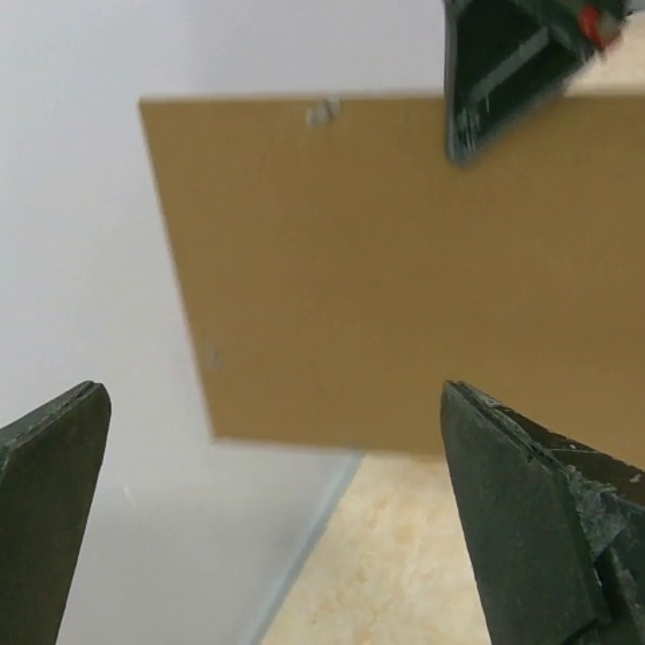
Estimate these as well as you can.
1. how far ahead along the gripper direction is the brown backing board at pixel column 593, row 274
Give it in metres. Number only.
0.165
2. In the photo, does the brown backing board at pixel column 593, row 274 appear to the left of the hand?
no
